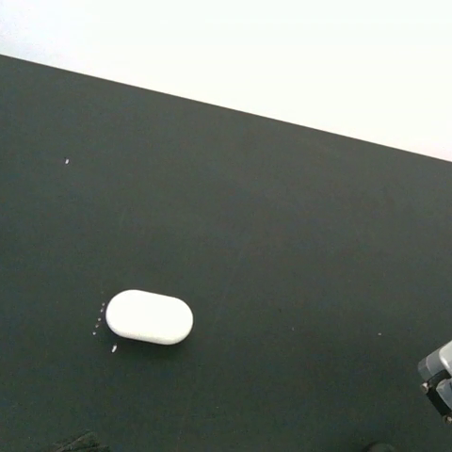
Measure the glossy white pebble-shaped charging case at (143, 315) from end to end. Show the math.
True size ≈ 6.7 cm
Opposite edges: (106, 308), (191, 326)
Size in the image = sqrt((191 - 106)^2 + (326 - 308)^2) = 87 px
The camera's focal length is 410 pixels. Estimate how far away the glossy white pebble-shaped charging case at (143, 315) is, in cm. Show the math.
Distance from the camera = focal length * true size / size in the image = 410 * 6.7 / 87 = 31.6 cm
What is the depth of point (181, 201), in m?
0.45
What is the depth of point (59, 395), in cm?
27.9
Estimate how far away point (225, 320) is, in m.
0.36
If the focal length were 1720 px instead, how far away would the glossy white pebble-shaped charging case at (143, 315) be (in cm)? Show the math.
Distance from the camera = focal length * true size / size in the image = 1720 * 6.7 / 87 = 132.5 cm
